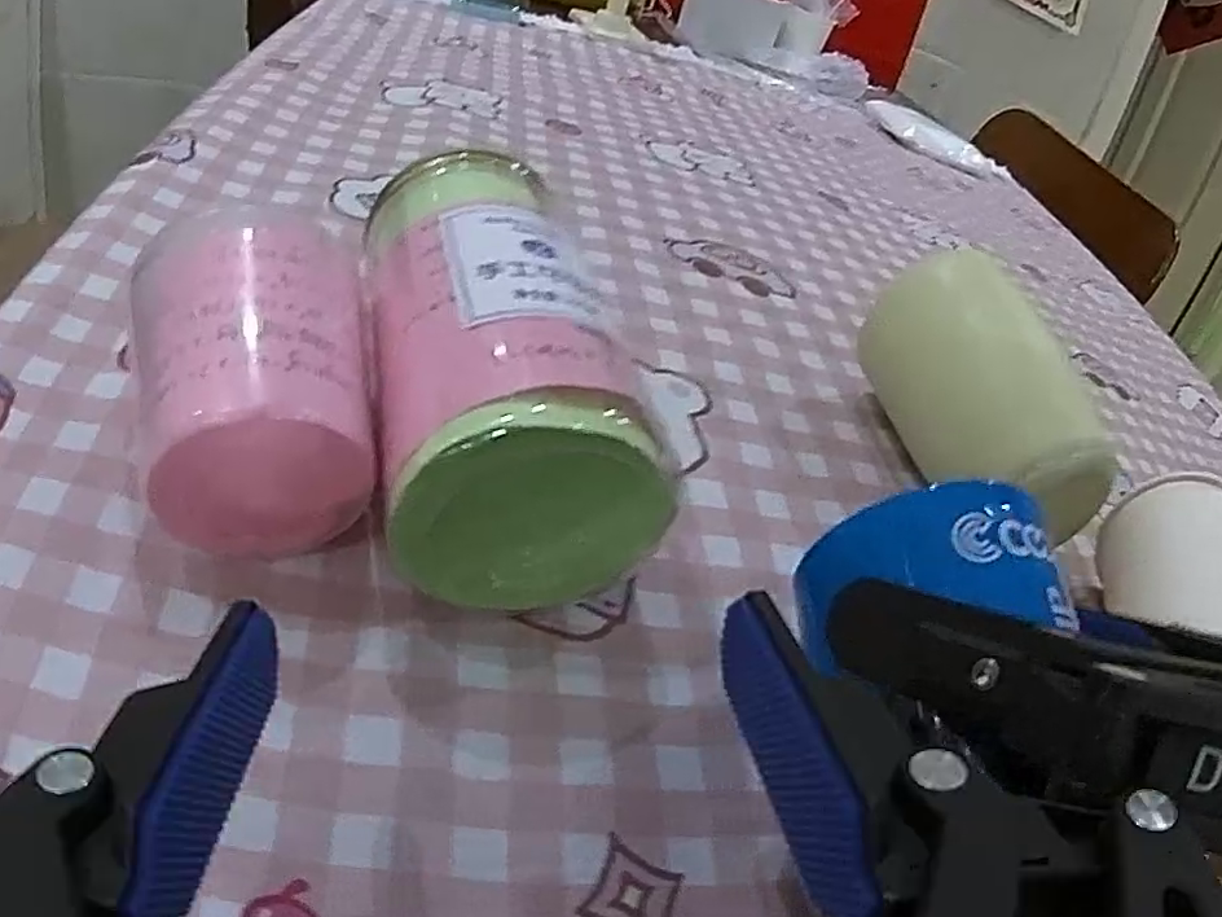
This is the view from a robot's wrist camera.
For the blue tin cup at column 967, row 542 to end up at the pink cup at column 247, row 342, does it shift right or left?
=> Left.
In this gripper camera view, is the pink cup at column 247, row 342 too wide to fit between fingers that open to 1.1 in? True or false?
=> True.
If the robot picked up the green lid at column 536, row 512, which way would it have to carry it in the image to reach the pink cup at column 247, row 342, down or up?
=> Up.
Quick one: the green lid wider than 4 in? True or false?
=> False.
